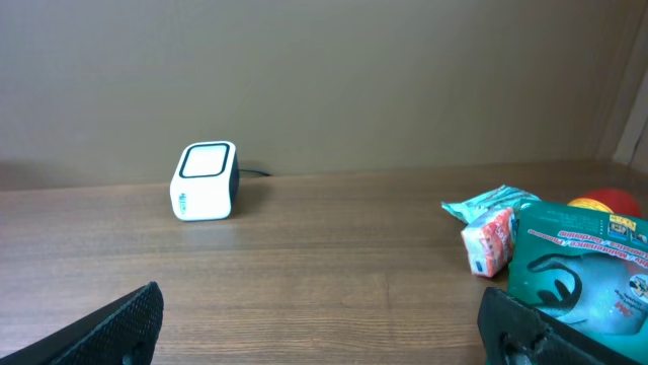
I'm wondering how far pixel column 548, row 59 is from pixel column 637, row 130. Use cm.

The Euclidean distance from pixel column 637, row 130 to pixel column 548, row 59 measures 21.6 centimetres.

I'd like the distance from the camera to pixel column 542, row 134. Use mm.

Pixel column 542, row 134 sits 612 millimetres from the camera.

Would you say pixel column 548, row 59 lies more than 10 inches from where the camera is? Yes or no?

Yes.

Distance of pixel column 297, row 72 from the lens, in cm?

The depth of pixel column 297, row 72 is 56.7 centimetres.

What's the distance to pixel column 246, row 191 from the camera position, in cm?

Pixel column 246, row 191 lies at roughly 59.3 centimetres from the camera.

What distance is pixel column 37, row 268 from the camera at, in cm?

The camera is separated from pixel column 37, row 268 by 42.8 centimetres.

